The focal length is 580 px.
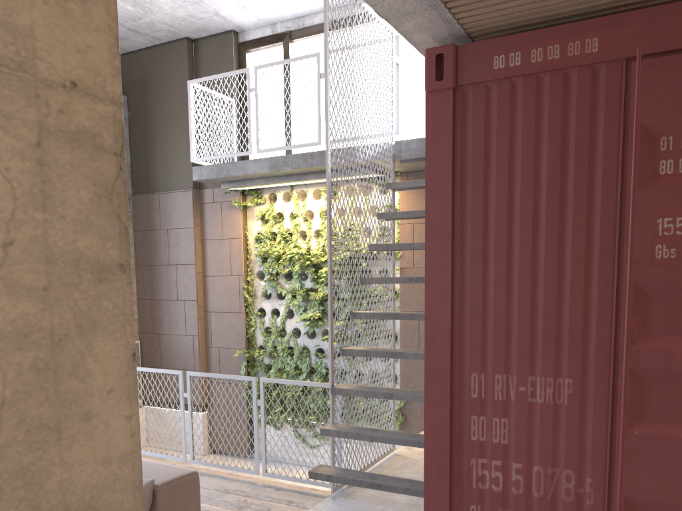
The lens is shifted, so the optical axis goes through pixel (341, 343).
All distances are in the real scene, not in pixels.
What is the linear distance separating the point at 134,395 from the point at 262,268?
679 centimetres

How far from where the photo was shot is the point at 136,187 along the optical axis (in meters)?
8.49

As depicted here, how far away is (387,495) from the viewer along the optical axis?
4877mm

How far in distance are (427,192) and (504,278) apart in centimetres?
67

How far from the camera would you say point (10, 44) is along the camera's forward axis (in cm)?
97

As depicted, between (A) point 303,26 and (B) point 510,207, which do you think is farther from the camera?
(A) point 303,26

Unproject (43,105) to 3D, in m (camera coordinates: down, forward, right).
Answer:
(-0.42, 1.03, -0.52)

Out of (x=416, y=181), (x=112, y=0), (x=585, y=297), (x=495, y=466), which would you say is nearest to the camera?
(x=112, y=0)

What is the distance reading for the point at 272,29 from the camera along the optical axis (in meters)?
7.43

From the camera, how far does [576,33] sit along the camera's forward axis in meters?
2.95

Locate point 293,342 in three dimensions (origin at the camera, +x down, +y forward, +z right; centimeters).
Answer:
(-1, 778, -63)

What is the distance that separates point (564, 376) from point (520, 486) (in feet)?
2.27

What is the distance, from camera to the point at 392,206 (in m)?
5.71

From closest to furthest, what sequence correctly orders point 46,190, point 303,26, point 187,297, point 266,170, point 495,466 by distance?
point 46,190 < point 495,466 < point 266,170 < point 303,26 < point 187,297

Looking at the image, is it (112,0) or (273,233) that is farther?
(273,233)

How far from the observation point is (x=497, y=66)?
3.14m

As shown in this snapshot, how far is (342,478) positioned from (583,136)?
2746 mm

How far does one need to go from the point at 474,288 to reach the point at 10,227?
2.72 metres

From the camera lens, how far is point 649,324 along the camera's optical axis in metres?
2.95

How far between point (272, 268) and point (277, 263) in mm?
144

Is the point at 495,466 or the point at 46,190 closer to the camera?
the point at 46,190

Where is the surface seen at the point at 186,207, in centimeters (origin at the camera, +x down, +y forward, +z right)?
(-188, 808, -213)

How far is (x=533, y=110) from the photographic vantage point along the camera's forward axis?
3103mm
